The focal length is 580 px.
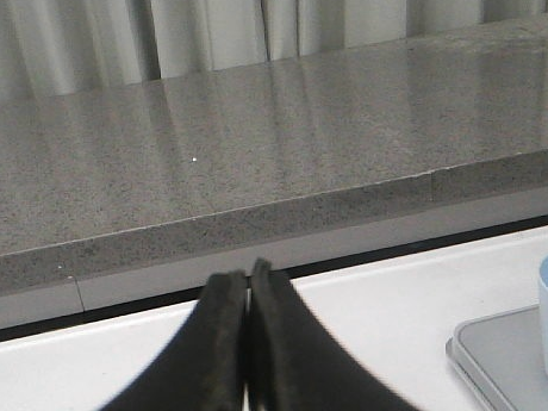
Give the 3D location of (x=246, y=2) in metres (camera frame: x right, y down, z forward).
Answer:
(-0.054, -0.390, 1.107)

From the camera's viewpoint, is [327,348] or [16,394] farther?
[16,394]

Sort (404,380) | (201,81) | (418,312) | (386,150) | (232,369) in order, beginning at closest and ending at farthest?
(232,369) → (404,380) → (418,312) → (386,150) → (201,81)

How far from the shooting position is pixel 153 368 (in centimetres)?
8.1

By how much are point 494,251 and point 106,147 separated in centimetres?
50.6

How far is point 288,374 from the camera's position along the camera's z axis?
79mm

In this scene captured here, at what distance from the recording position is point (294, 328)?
0.094m

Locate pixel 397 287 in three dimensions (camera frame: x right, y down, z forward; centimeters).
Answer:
(12.3, 8.2, 59.9)

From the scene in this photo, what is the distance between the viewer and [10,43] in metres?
1.071

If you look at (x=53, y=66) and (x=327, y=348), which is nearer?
(x=327, y=348)

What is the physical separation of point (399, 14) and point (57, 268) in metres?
0.899

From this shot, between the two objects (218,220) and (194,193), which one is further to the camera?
(194,193)

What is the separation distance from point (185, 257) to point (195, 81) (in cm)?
57.3

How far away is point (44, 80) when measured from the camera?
1.105 m

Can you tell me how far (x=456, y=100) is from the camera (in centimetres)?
79.9

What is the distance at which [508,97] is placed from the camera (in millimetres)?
790

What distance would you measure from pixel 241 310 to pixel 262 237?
495mm

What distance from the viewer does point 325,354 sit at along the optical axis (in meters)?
0.085

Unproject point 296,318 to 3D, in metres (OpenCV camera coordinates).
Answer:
(0.004, 0.019, 0.098)

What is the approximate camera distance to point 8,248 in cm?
55.5

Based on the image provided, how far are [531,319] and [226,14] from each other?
2.734 feet

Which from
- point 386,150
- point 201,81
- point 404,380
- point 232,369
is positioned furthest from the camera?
point 201,81

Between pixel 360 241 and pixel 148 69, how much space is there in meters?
0.681
